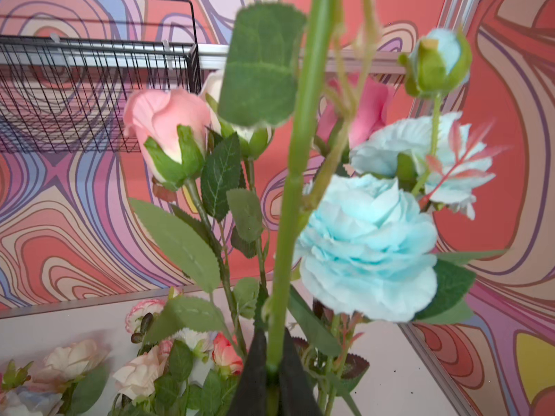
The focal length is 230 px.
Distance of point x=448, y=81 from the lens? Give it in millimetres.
The camera is 116 mm from point x=448, y=81.
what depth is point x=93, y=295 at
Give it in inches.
The camera is 20.9 in from point x=93, y=295.
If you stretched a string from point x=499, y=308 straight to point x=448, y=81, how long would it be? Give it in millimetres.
About 420 mm apart.
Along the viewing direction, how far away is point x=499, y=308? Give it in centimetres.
That's 37.5 cm.
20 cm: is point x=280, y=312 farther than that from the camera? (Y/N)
N
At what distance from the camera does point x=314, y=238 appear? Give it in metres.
0.106 m.
